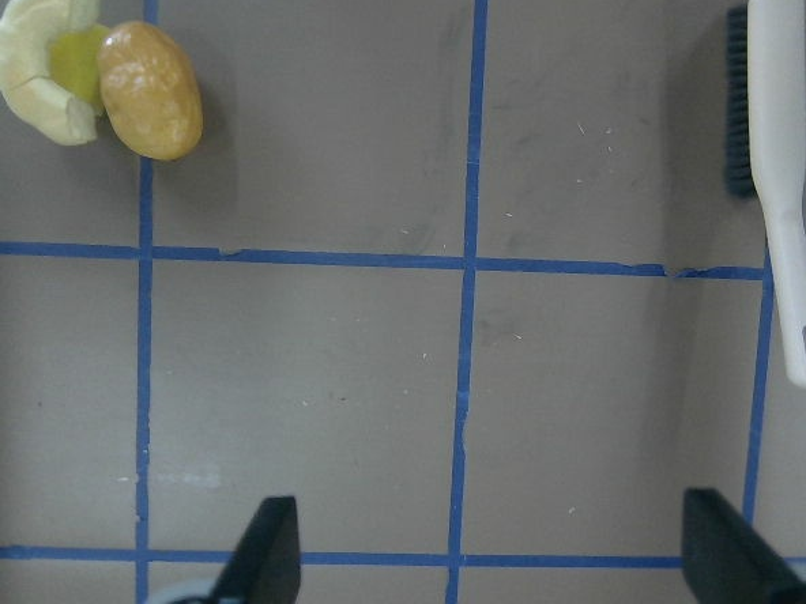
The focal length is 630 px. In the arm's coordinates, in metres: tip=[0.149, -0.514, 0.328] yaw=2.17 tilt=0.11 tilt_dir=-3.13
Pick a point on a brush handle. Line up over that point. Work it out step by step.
Brush handle: pixel (776, 8)
Where the gripper would land: (434, 347)
Gap right in the image ≈ 0.237 m
Gap up in the image ≈ 0.233 m
Image right, in the arm's axes = (cos(yaw), sin(yaw)) = (cos(2.17), sin(2.17)) = (-0.564, 0.826)
Image up, in the arm's axes = (-sin(yaw), cos(yaw)) = (-0.826, -0.564)
Move = gap right × image right + gap up × image up = 0.237 × (-0.564, 0.826) + 0.233 × (-0.826, -0.564) = (-0.326, 0.064) m
Goal = tip + move = (0.149, -0.514) + (-0.326, 0.064) = (-0.177, -0.450) m
Distance to move = √((-0.326)² + 0.064²) = 0.332 m
Lined up before moving (within 0.02 m)? 0.332 ≥ 0.02, so no
